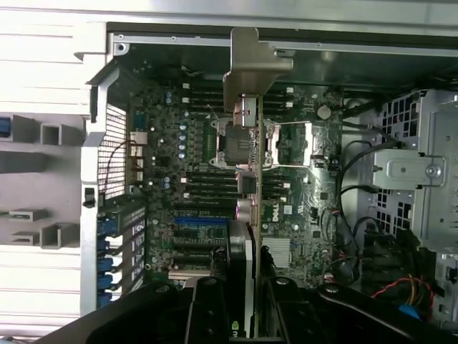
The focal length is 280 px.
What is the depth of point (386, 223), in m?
0.40
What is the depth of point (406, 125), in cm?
36.4
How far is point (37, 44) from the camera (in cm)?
43.2
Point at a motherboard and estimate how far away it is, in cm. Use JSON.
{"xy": [189, 148], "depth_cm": 41.7}
